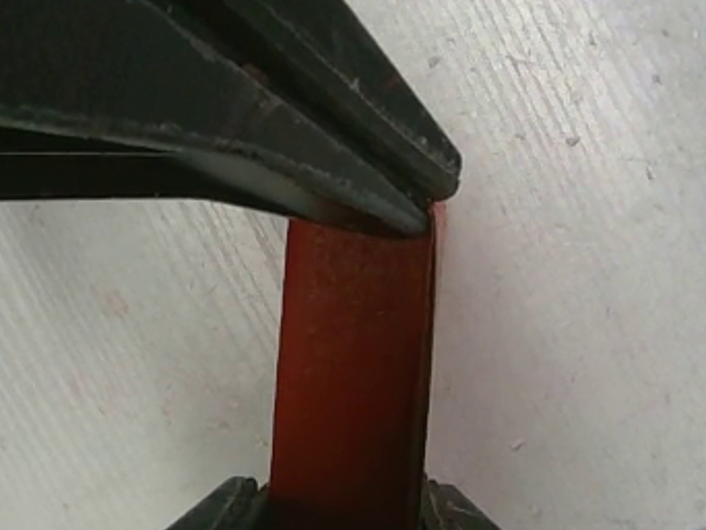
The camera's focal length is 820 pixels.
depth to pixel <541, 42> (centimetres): 20
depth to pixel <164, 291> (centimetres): 22
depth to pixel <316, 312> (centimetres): 13
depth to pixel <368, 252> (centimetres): 12
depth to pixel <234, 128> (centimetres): 7
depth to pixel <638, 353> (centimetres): 20
